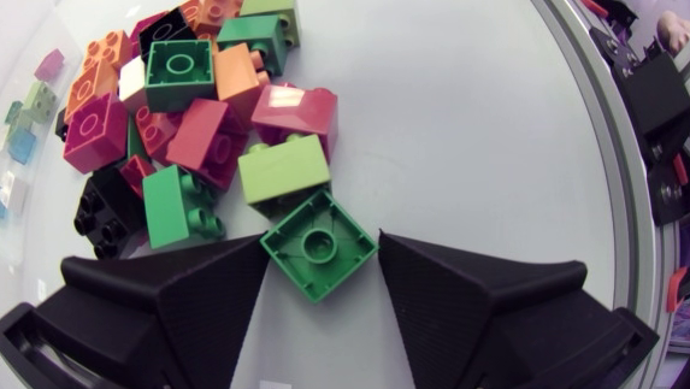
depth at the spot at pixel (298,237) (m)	0.106
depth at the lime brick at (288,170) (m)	0.095
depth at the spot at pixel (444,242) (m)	0.121
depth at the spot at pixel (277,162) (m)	0.096
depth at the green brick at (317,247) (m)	0.100
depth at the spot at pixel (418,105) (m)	0.139
